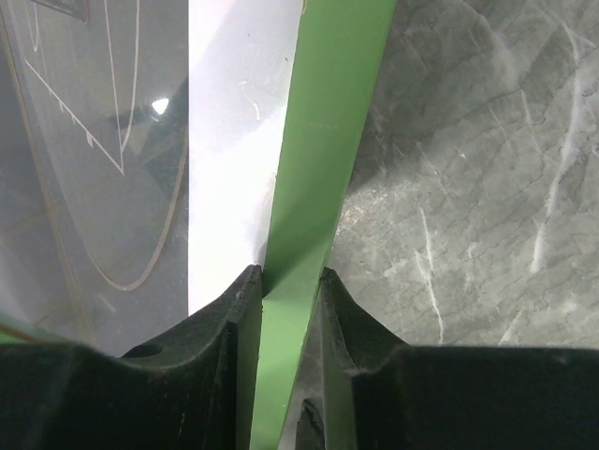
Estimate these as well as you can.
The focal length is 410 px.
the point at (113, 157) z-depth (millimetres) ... 166
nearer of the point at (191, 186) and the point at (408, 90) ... point at (408, 90)
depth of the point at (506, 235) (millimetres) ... 164
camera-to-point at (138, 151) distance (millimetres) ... 163
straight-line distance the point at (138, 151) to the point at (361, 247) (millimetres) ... 102
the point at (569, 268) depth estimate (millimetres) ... 166
